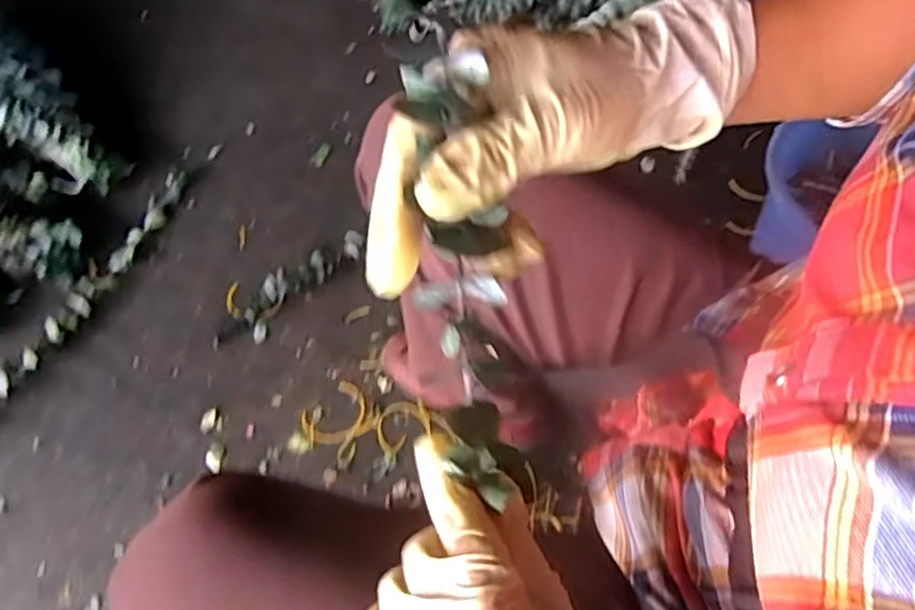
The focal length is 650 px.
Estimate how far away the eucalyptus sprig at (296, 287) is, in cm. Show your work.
Opposite edges: (218, 346), (357, 232)
True size ≈ 23.7 cm
Size in pixels = √((357 - 218)² + (346 - 232)²) = 180 px
Distance from the camera = focal length · true size / size in pixels = 650 · 23.7 / 180 = 85.6 cm
